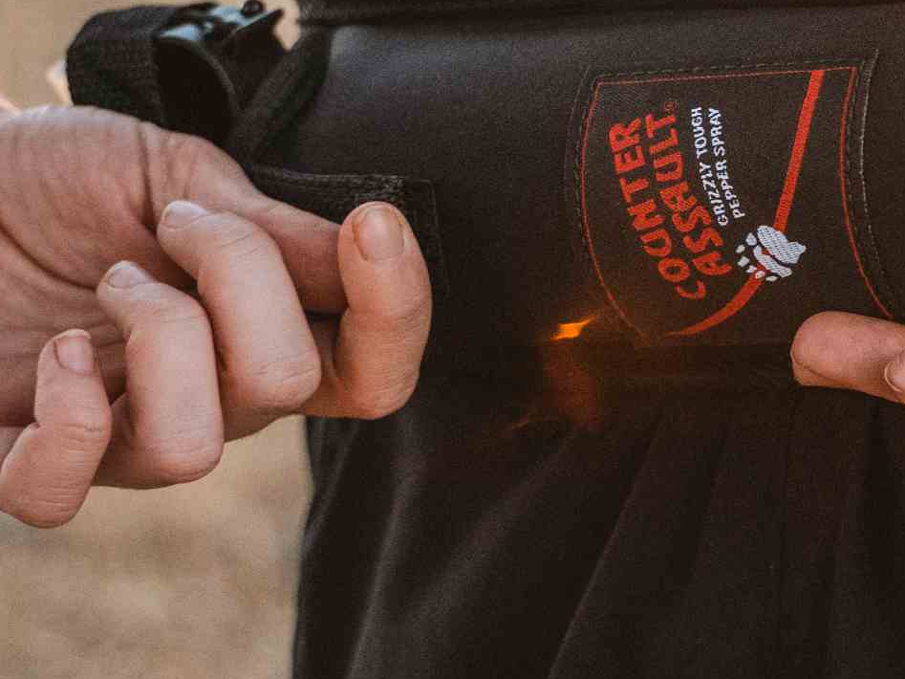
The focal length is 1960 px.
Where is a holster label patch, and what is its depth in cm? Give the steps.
Pixel: (721, 197)
Endpoints: (581, 177), (852, 222)
Size in pixels = √((852 - 581)² + (222 - 177)²) = 275 px
True size ≈ 6.1 cm
Depth = focal length · true size / size in pixels = 1960 · 6.1 / 275 = 43.5 cm
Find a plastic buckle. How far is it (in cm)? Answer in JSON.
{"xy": [214, 63], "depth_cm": 50.6}
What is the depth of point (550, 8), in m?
0.48
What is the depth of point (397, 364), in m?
0.46
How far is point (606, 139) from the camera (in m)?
0.45
